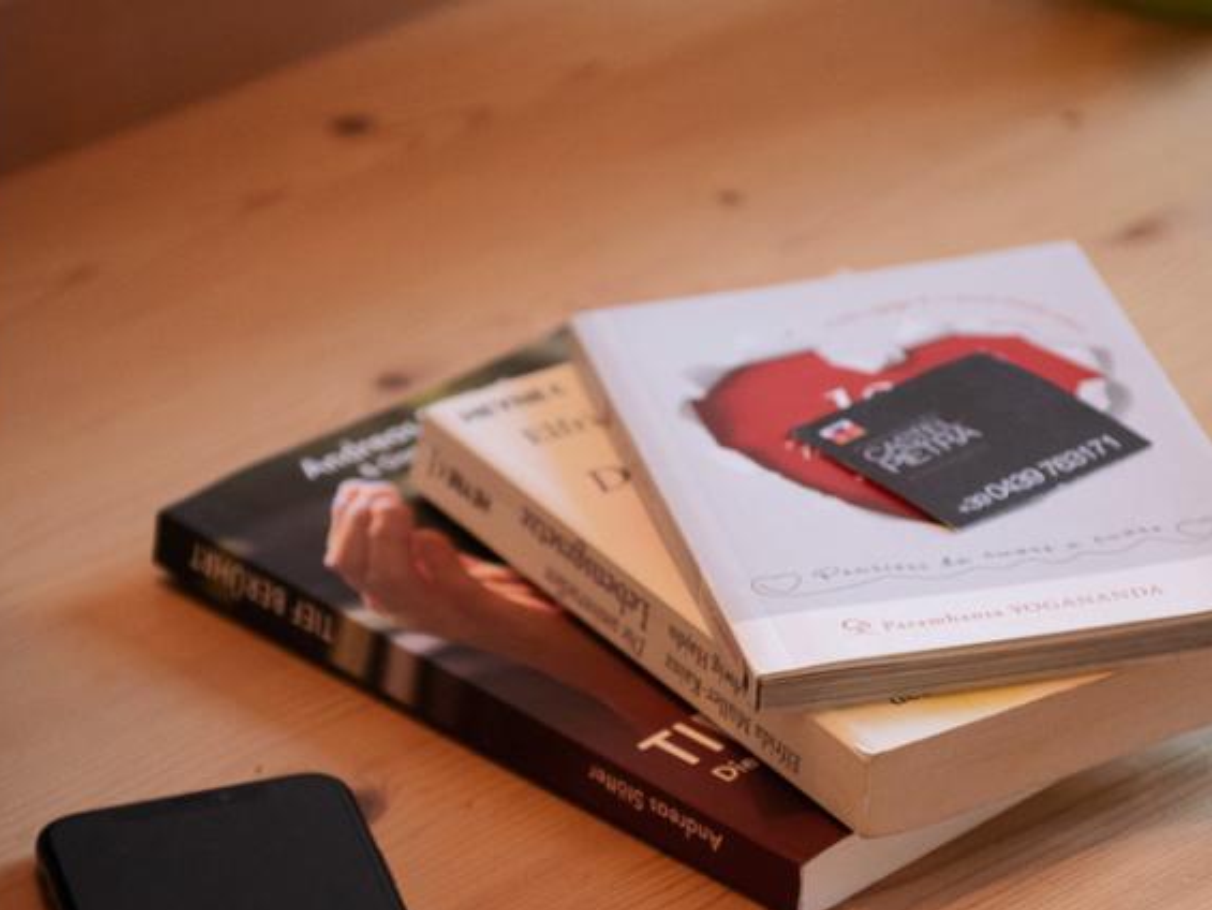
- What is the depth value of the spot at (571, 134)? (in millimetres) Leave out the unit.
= 1170
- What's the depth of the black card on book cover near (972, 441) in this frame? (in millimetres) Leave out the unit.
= 922
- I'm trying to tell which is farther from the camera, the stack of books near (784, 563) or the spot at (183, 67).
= spot at (183, 67)
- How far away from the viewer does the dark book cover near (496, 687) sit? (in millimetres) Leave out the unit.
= 901
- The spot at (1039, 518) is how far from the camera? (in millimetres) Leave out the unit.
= 898
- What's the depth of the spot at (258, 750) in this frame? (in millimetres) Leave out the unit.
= 913
